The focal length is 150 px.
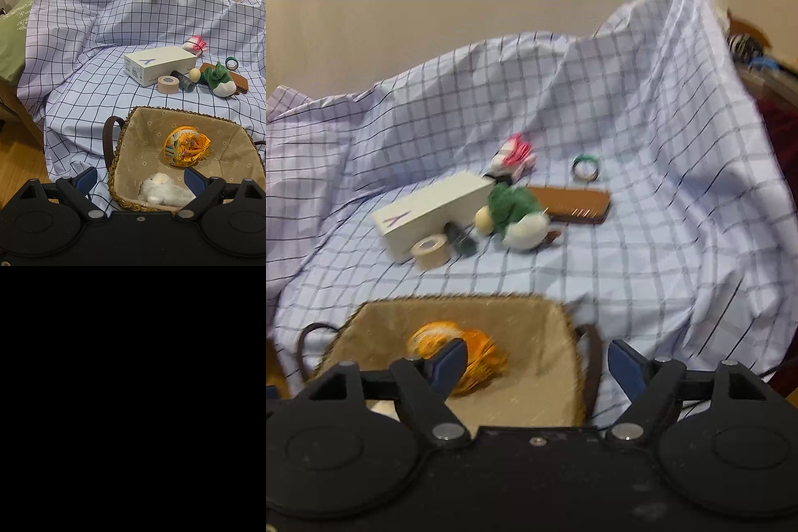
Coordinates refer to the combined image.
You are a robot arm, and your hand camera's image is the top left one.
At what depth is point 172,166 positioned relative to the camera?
0.282 meters

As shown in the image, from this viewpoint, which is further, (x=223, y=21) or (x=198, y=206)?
(x=223, y=21)

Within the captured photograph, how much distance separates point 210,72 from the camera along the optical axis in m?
0.283

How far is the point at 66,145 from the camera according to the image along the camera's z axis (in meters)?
0.340

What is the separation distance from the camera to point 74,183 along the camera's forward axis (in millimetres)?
99

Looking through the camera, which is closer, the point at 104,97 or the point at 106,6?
the point at 104,97

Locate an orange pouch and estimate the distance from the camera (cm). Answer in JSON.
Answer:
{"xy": [187, 149], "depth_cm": 25.1}

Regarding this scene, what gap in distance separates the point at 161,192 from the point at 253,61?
585 millimetres

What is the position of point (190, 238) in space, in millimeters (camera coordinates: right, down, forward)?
(21, 39, 43)

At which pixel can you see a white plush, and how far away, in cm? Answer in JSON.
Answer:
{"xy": [164, 190], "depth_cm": 20.7}

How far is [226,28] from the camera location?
0.386 metres

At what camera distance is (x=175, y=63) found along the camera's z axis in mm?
342

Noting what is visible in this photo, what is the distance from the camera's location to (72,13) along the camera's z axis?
39.8cm

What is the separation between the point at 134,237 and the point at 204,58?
0.582m

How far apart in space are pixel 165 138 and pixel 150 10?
47.7cm

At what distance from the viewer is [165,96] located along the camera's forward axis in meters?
0.321

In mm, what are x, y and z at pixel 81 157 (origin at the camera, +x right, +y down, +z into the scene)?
(-112, 51, 312)

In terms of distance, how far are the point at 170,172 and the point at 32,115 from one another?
1.325ft
